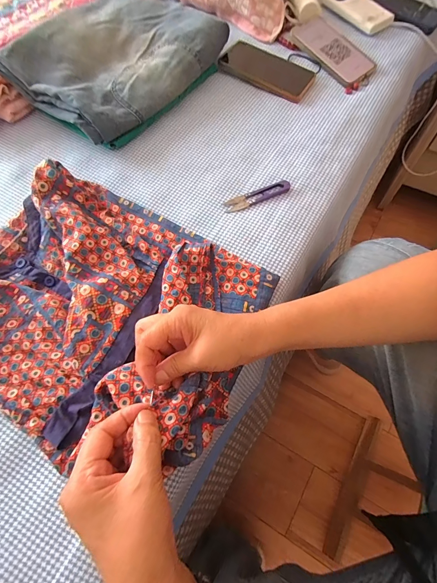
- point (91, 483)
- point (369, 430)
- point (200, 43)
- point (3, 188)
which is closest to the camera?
point (91, 483)

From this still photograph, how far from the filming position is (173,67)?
18.95 inches

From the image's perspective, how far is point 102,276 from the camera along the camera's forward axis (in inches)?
13.61

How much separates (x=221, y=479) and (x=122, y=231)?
0.415m

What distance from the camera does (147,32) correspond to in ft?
1.661

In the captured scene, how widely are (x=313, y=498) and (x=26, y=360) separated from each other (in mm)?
697

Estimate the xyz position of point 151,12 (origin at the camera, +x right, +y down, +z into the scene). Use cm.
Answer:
(-11.5, -48.6, 52.7)

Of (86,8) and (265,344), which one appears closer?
(265,344)

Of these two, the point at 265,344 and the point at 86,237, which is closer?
the point at 265,344

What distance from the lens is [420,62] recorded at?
1.909 feet

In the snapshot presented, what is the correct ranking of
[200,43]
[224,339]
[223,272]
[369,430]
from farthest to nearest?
[369,430] → [200,43] → [223,272] → [224,339]

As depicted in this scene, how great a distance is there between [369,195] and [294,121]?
0.331m

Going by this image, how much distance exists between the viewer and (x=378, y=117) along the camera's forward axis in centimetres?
50.5

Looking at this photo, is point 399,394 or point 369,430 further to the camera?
point 369,430

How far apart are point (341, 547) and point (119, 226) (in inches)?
31.60

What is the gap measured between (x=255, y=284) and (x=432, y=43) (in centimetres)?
66.7

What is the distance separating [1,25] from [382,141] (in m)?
0.724

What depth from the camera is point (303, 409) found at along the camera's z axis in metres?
0.755

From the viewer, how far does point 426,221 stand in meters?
0.951

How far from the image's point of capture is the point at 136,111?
461 mm

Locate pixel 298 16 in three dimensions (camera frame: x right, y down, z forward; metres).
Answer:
(0.158, -0.534, 0.577)

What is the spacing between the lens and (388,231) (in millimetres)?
991

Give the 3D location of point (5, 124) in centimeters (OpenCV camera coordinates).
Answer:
(-34.8, -27.1, 50.0)
